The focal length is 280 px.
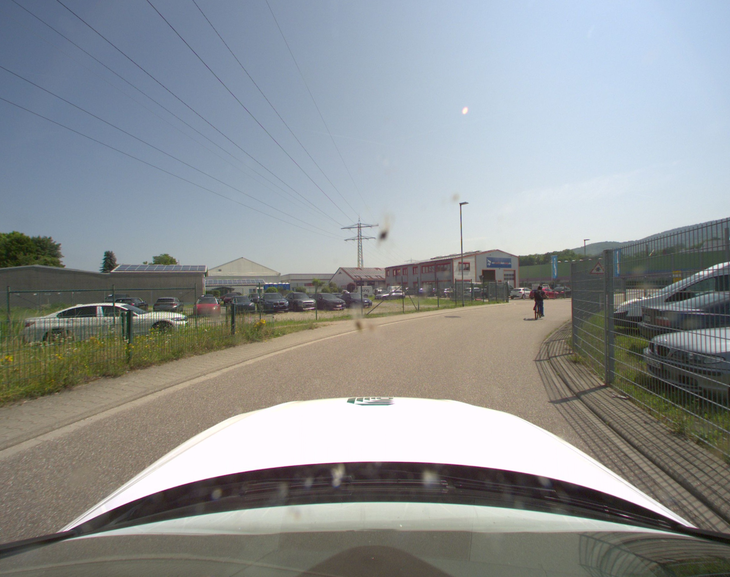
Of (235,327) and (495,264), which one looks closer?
(235,327)

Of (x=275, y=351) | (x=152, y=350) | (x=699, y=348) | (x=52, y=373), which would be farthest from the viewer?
(x=275, y=351)

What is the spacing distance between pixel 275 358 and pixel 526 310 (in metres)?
17.1

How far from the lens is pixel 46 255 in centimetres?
6185

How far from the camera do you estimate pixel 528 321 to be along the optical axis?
1282 centimetres

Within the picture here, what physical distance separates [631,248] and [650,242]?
0.37 metres

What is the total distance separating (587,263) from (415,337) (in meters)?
4.78

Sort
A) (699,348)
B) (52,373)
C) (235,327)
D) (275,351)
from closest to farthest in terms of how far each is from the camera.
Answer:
1. (699,348)
2. (52,373)
3. (275,351)
4. (235,327)

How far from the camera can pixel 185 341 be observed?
6.40 metres

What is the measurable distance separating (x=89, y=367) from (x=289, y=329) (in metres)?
5.88

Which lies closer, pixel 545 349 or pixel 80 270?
pixel 545 349

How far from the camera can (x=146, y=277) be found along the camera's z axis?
37172 millimetres

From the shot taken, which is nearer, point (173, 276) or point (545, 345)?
point (545, 345)

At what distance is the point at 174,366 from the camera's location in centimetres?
544

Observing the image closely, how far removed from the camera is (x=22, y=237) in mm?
60189

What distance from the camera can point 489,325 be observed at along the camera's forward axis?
1155 cm

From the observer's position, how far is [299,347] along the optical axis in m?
7.43

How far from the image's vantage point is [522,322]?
12531 mm

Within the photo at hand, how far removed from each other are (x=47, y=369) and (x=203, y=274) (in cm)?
4009

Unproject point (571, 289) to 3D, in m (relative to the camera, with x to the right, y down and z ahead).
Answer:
(4.80, 0.02, 6.54)

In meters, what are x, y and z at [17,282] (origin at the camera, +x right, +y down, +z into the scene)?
(-38.82, -0.69, 31.83)

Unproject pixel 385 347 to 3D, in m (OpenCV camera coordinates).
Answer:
(0.52, 1.52, 7.33)

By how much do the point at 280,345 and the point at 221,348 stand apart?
1.38 m
